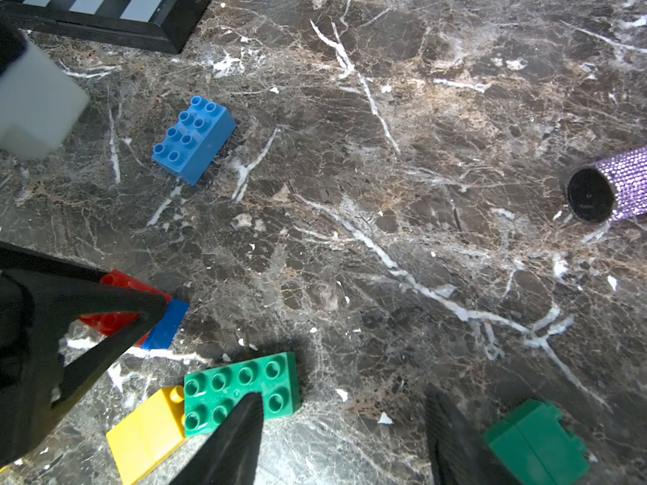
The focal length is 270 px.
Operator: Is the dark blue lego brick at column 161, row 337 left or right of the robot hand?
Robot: left
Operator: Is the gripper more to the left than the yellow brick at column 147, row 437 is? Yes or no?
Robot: no
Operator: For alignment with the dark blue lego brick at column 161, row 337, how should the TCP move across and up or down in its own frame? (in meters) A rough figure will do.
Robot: left by 0.12 meters / down by 0.04 meters
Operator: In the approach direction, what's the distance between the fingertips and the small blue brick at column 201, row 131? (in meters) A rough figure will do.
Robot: roughly 0.17 meters
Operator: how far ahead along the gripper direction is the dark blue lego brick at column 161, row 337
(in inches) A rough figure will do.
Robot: roughly 3 inches
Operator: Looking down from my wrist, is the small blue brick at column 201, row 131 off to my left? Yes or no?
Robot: yes
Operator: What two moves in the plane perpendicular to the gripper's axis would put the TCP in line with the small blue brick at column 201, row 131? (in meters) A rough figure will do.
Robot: left by 0.11 meters / up by 0.07 meters
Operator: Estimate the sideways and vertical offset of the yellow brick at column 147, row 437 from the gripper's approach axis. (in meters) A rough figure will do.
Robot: left by 0.11 meters / down by 0.08 meters
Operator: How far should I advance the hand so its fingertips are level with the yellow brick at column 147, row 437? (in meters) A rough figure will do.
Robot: roughly 0.03 meters
